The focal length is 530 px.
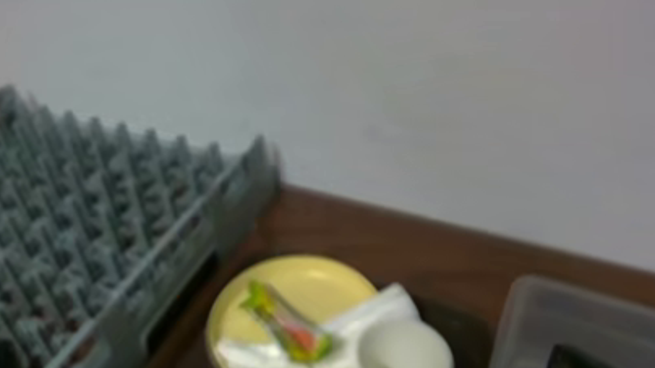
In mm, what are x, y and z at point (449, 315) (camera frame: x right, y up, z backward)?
(129, -141, -575)

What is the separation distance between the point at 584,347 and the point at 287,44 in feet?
1.441

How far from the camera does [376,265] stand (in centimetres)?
63.6

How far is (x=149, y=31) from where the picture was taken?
69.1 cm

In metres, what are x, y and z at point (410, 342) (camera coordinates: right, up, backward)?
(0.072, -0.139, -0.464)

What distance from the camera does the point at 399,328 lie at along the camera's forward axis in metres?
0.466

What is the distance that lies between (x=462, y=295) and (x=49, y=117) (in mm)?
697

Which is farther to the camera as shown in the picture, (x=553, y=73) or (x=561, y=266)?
(x=561, y=266)

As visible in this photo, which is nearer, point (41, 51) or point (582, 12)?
point (582, 12)

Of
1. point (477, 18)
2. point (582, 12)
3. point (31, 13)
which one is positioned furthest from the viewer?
point (31, 13)

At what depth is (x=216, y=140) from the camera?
0.756 m

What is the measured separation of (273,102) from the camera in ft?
2.241

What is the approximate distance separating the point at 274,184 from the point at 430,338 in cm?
35.6

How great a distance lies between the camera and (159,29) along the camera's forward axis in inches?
26.98

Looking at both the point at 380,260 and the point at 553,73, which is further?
the point at 380,260

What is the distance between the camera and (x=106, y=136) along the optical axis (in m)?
0.792

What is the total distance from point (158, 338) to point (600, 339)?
16.83 inches

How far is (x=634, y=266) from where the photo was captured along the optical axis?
62.4 centimetres

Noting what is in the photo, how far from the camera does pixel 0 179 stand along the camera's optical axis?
758mm

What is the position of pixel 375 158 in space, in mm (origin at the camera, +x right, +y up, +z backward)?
(58, 32, -671)

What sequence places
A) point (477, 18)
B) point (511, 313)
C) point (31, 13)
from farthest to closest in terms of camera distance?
point (31, 13) → point (477, 18) → point (511, 313)

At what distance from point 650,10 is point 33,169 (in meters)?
0.796

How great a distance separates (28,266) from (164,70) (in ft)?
1.035
